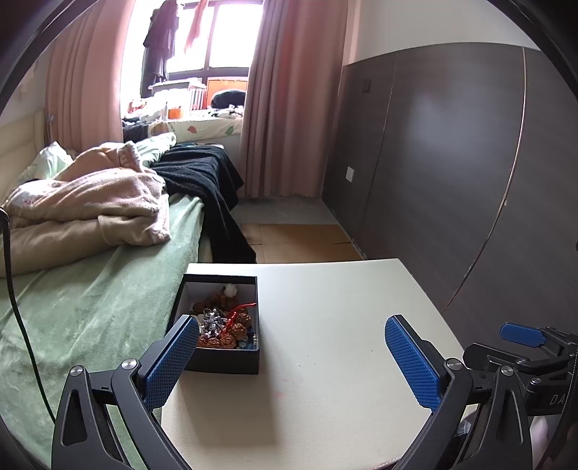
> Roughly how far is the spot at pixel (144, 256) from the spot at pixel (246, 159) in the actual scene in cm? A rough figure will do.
128 cm
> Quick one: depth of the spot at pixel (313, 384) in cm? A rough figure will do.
23 cm
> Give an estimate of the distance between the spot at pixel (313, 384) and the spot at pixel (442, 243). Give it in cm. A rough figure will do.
71 cm
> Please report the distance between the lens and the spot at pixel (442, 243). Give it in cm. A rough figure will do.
67 cm
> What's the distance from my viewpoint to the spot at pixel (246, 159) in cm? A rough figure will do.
147 cm
